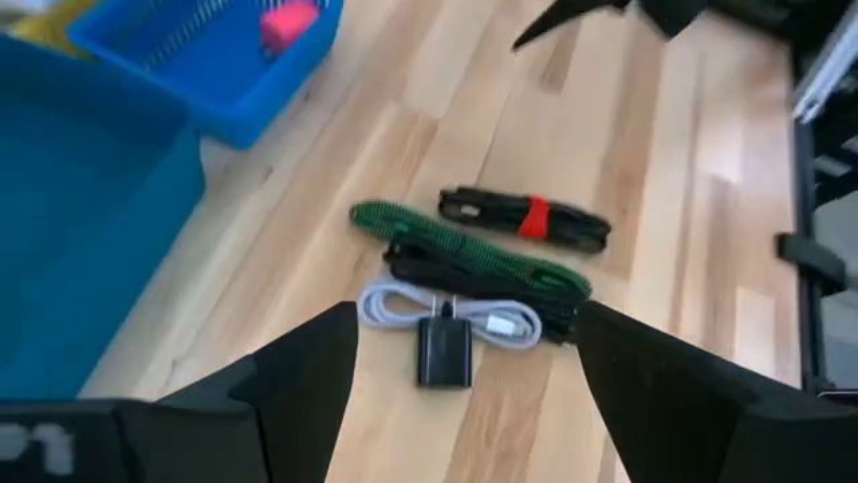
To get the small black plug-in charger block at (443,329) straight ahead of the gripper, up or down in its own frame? down
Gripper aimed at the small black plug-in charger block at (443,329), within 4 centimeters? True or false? false
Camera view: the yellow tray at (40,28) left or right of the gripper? left
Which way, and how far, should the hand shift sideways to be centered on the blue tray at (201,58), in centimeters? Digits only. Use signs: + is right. -18.6
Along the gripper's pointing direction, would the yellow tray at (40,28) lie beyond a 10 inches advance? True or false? false
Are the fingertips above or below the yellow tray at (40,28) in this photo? below
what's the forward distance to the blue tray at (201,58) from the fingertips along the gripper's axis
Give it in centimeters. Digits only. 26.0
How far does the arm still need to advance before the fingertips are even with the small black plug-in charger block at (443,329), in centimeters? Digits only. 12.2
